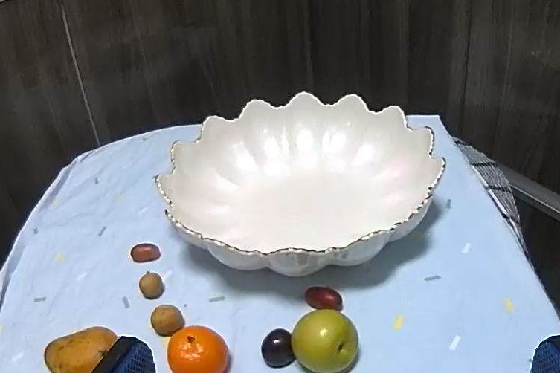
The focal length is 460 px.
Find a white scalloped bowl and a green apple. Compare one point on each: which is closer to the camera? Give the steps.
White scalloped bowl: at (296, 188), depth ~ 51.2 cm
Green apple: at (325, 342), depth ~ 30.9 cm
Comparison: 30.9 < 51.2
Closer to the camera: green apple
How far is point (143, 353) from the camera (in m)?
0.10
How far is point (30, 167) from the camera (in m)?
0.62
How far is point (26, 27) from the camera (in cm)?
52.3
